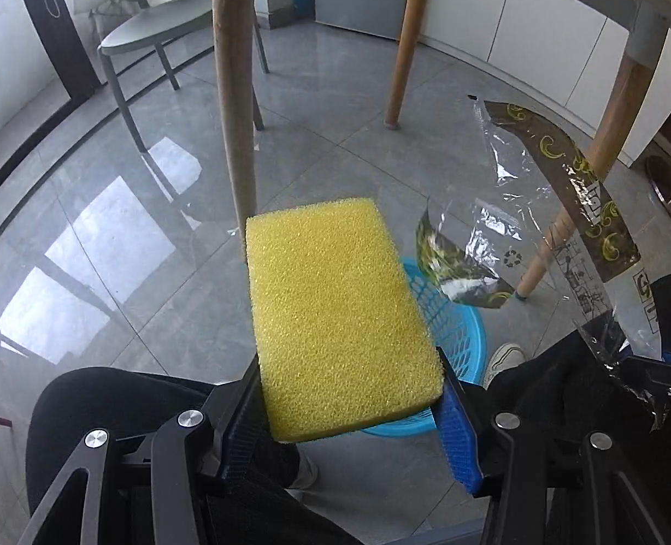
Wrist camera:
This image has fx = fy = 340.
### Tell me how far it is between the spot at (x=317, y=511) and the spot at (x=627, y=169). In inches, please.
64.1 in

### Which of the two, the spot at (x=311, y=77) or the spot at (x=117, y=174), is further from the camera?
The spot at (x=311, y=77)

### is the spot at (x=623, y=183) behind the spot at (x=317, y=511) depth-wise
Yes

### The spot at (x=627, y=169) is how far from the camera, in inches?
38.2 in

